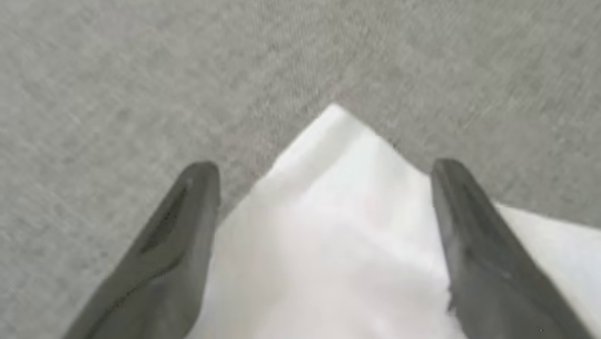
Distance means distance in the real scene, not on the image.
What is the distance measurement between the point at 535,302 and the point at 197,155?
0.235 feet

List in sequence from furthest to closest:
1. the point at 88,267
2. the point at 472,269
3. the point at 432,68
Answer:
the point at 432,68, the point at 88,267, the point at 472,269

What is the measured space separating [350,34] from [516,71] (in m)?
0.041

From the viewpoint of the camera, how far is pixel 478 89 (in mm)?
124

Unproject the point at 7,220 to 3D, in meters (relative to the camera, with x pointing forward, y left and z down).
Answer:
(0.111, 0.059, 0.010)

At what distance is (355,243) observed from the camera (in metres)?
0.106

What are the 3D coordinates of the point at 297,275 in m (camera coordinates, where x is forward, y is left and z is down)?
(0.104, 0.000, 0.020)

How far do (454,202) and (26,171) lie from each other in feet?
0.289

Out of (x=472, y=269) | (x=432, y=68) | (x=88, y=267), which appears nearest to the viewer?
(x=472, y=269)

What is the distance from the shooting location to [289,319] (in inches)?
3.96

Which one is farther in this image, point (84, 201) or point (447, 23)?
point (447, 23)

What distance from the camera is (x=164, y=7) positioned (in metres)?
0.138

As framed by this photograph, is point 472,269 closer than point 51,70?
Yes

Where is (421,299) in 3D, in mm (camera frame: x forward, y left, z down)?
(100, -22, 24)

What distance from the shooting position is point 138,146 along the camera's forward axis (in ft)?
0.389

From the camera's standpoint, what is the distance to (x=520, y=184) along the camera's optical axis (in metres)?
0.113

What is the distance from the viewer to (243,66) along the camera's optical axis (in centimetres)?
12.8

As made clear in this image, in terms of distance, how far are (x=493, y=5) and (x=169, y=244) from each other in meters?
0.102

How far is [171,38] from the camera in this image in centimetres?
13.3

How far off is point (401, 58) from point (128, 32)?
6.8 cm

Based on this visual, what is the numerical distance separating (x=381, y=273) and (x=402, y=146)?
2.9 centimetres

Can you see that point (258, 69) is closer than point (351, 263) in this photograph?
No

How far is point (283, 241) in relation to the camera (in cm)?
10.7
